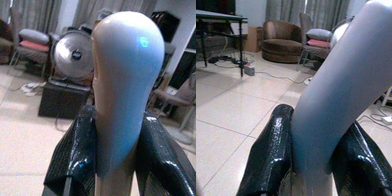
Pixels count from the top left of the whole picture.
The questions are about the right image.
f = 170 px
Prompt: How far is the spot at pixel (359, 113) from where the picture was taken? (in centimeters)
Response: 6.2 cm

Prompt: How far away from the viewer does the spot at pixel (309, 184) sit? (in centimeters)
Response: 7.7 cm

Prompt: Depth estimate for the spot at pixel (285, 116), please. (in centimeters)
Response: 7.4 cm

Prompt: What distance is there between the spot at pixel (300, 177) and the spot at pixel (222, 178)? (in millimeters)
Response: 851 mm

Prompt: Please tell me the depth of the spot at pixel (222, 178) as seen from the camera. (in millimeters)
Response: 777 mm

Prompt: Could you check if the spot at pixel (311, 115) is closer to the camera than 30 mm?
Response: no

